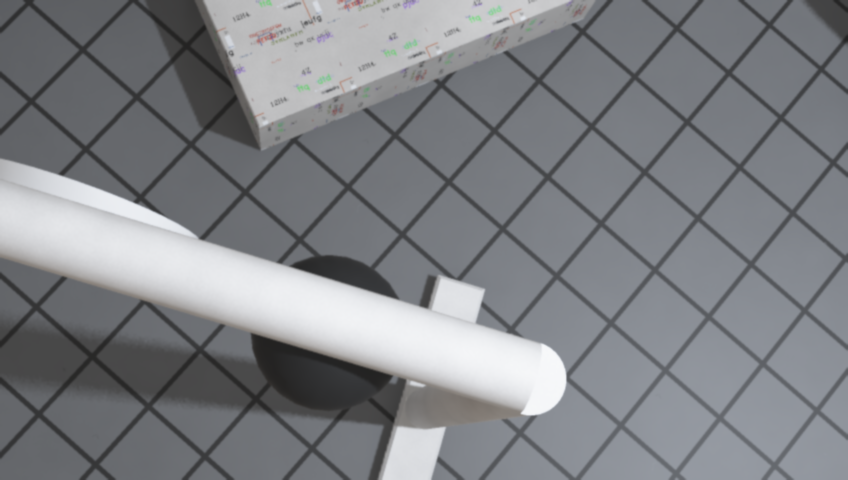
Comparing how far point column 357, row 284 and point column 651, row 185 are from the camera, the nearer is point column 357, row 284.
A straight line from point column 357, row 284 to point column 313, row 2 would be 332mm long.
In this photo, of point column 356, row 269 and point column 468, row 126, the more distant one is point column 468, row 126.
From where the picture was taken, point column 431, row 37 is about 728mm away.
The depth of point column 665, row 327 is 774mm.
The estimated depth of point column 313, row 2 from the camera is 724mm.
